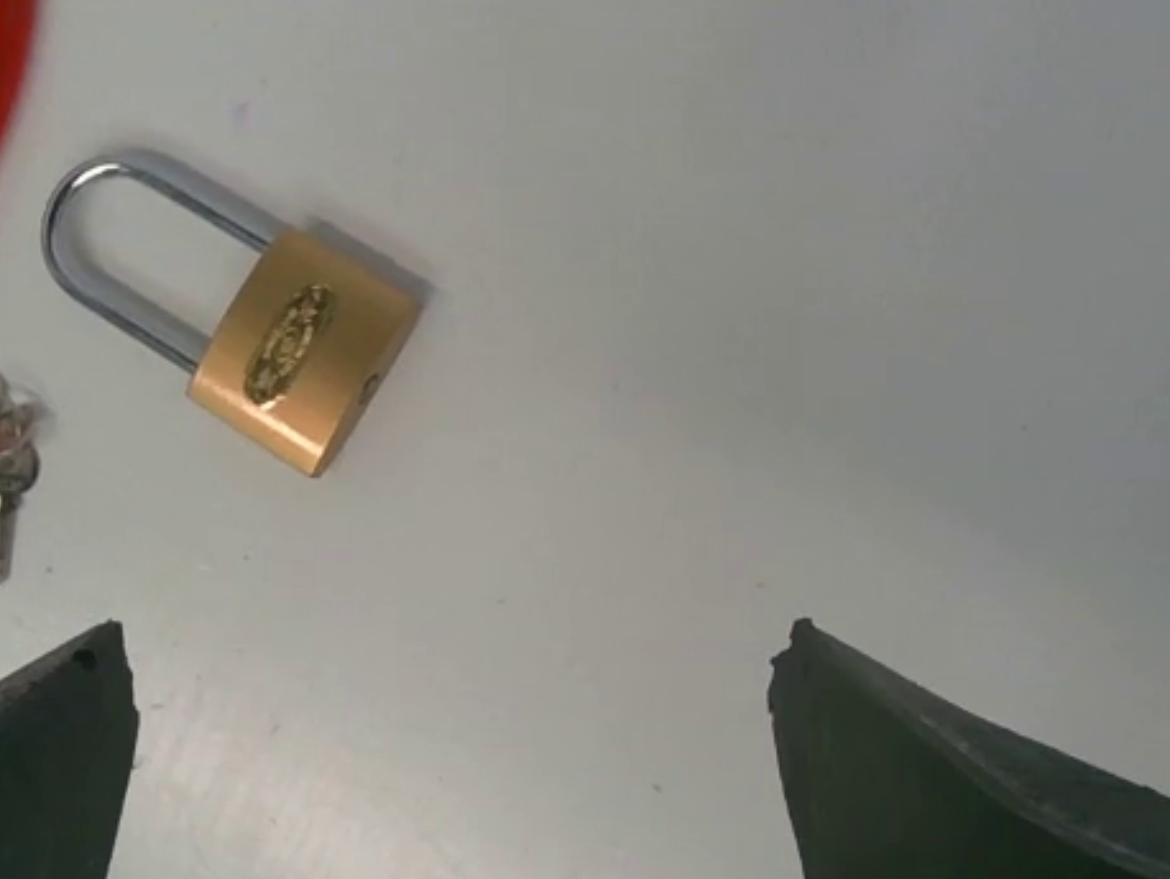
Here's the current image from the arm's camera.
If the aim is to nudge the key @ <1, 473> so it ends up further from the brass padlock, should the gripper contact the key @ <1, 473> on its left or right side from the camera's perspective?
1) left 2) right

2)

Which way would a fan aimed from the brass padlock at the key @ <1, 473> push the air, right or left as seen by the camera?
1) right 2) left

2)

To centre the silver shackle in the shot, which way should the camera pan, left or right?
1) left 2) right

1)

